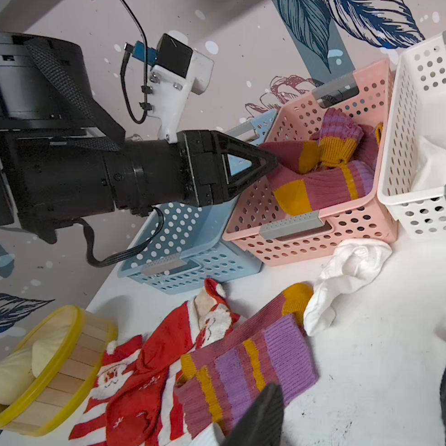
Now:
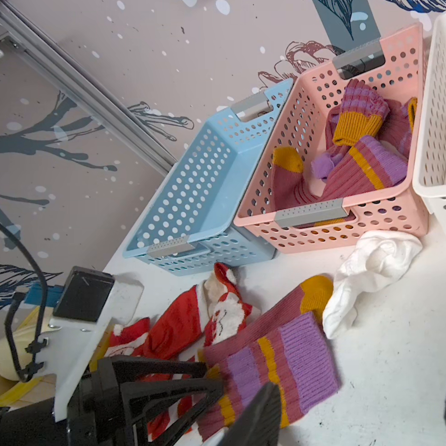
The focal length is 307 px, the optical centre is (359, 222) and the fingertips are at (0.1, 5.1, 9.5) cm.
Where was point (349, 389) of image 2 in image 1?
[329, 381]
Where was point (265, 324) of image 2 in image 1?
[250, 328]
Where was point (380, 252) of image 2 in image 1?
[355, 258]
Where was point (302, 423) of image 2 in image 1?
[286, 415]
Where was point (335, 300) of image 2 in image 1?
[314, 300]
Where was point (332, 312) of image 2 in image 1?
[311, 310]
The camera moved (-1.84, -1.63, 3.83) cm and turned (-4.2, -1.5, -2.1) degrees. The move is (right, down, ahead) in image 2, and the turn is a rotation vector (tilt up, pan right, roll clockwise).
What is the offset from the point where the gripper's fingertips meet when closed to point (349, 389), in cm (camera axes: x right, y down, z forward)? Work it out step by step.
Same point in image 1: (329, 381)
Lens distortion: small
With the camera's turn undone = (329, 381) rotated by (4.2, 1.5, 2.1) degrees = (333, 352)
Parallax in y = 352 − 389 = -37 px
Pixels from centre = 352 − 222 = 130 px
Depth = (focal length × move down − pixels from centre × move ahead) / parallax = (307 × (-1.63) − 130 × 3.83) / (-37) = (-500.41 − 497.9) / (-37) = -998.31 / (-37) = 27.0 cm
Right of the camera ≈ -0.9 cm
Down from the camera ≈ 13.8 cm
From the fingertips = (right, down, depth) − fingertips = (-0.9, 13.8, 27.0) − (0.1, 5.1, 9.5) = (-1.0, 8.7, 17.5) cm
Would the fingertips close on that exact spot? no
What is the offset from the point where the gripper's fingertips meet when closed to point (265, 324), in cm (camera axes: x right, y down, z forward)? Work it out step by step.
Same point in image 1: (250, 328)
Lens distortion: small
With the camera's turn undone = (250, 328) rotated by (4.2, 1.5, 2.1) degrees = (258, 299)
Parallax in y = 299 − 324 = -25 px
Pixels from centre = 299 − 222 = 77 px
Depth = (focal length × move down − pixels from centre × move ahead) / parallax = (307 × (-1.63) − 77 × 3.83) / (-25) = (-500.41 − 294.91) / (-25) = -795.32 / (-25) = 31.8 cm
Right of the camera ≈ -9.8 cm
Down from the camera ≈ 9.9 cm
From the fingertips = (right, down, depth) − fingertips = (-9.8, 9.9, 31.8) − (0.1, 5.1, 9.5) = (-9.9, 4.8, 22.3) cm
Would the fingertips close on that exact spot? no
